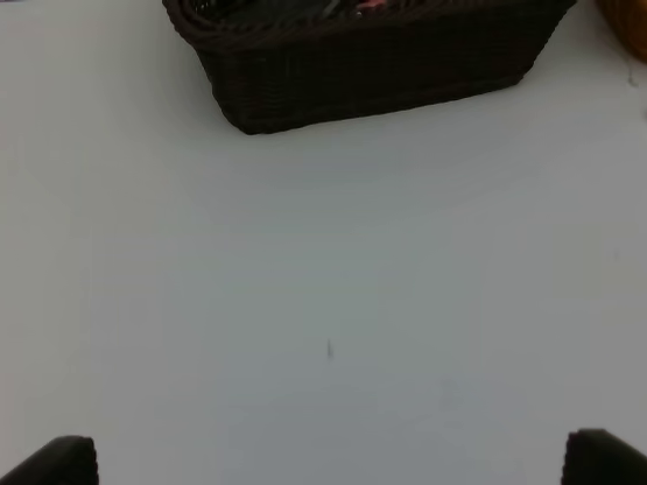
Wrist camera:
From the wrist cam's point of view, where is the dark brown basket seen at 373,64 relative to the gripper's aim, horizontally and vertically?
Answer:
4.2 centimeters to the right and 2.5 centimeters up
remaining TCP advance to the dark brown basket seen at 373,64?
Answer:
39.3 centimeters
